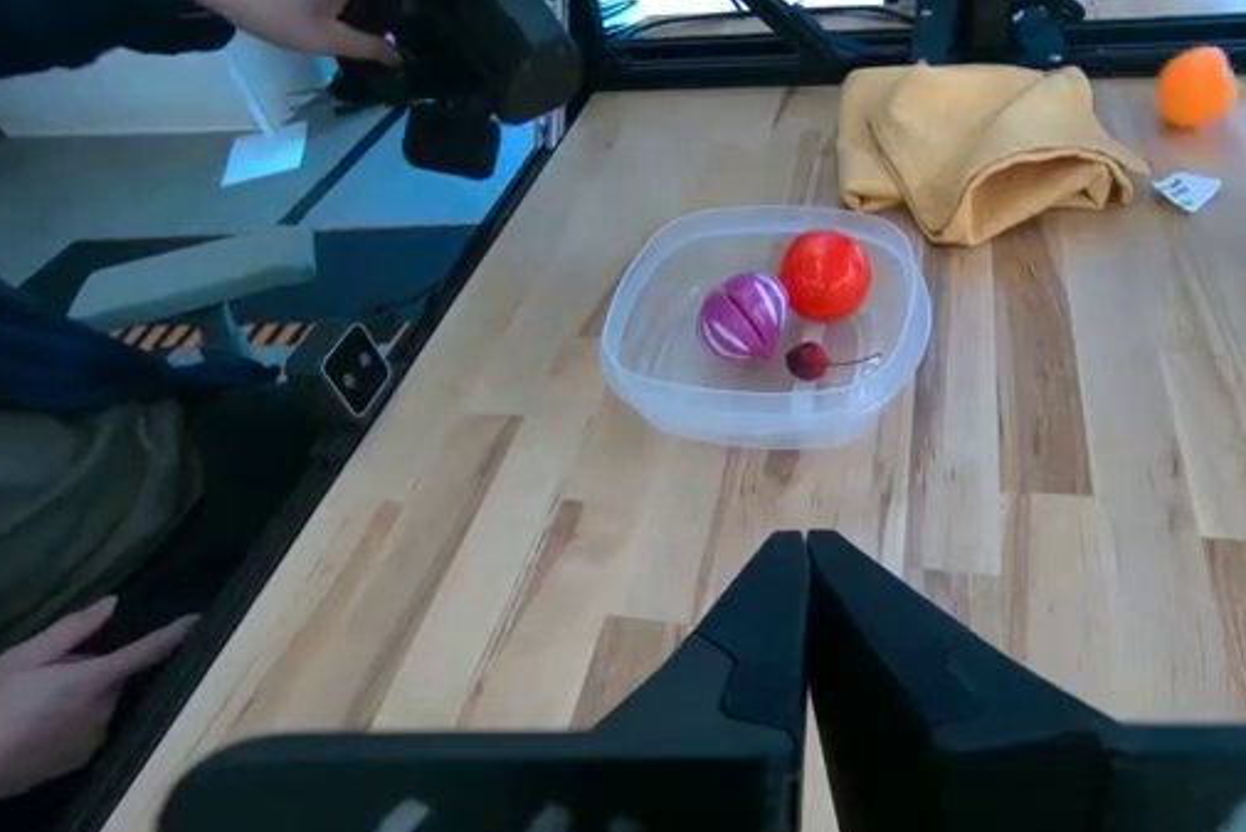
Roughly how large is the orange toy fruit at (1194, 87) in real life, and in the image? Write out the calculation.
Physical size ≈ 5.4 cm
Edges: (1182, 55), (1207, 122)
Size in the image = √((1207 - 1182)² + (122 - 55)²) = 72 px
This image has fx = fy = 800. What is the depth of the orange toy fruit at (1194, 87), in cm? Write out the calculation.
Distance = focal length × physical size / size in the image = 800 × 5.4 / 72 = 60.0 cm
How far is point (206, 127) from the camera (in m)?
2.779
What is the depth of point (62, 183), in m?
2.610
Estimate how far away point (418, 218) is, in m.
2.172
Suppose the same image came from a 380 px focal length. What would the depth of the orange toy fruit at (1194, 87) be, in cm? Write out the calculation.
Distance = focal length × physical size / size in the image = 380 × 5.4 / 72 = 28.5 cm
